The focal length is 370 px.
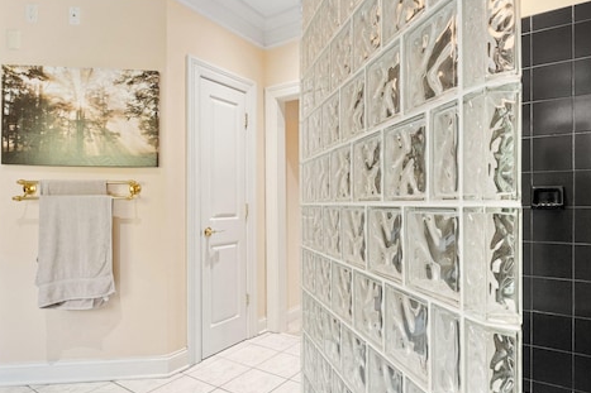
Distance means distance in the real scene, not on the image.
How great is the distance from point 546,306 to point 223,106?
2.39 meters

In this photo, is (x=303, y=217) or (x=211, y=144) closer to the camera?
(x=303, y=217)

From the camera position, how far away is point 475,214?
1.83ft

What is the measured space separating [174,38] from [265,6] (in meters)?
0.79

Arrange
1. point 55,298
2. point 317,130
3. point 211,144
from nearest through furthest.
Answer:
point 317,130, point 55,298, point 211,144

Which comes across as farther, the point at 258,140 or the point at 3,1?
the point at 258,140

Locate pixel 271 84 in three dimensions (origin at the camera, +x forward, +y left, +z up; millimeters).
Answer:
(3058, 183, 919)

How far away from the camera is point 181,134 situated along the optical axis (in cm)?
246

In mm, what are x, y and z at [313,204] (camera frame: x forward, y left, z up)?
(1422, -73, -29)

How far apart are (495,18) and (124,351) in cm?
253

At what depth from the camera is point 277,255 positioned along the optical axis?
306 centimetres

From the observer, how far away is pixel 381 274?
34.1 inches

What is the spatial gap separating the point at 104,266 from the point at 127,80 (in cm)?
111

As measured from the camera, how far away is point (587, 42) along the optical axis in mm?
1675

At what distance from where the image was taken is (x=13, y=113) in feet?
7.50

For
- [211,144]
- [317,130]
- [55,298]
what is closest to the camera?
[317,130]

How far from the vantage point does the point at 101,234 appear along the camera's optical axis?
2273 millimetres

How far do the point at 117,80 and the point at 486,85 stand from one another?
2.32 meters

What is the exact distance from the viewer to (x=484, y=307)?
53 centimetres

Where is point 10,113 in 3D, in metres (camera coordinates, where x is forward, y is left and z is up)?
(2.29, 1.60, 0.48)

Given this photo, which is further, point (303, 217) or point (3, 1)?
point (3, 1)

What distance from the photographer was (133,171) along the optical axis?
2.36 meters

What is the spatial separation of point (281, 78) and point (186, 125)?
3.03 ft
